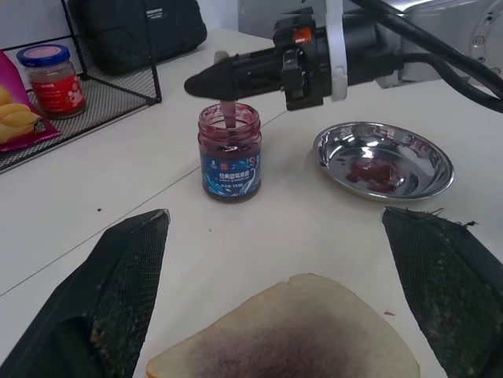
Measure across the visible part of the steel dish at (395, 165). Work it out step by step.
Real span: about 13.6 cm
Opposite edges: (312, 144), (453, 180)
Apparent span = sqrt((453 - 312)^2 + (180 - 144)^2) = 146 px
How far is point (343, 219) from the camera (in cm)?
28.2
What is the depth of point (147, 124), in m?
0.412
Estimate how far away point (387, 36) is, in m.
0.202
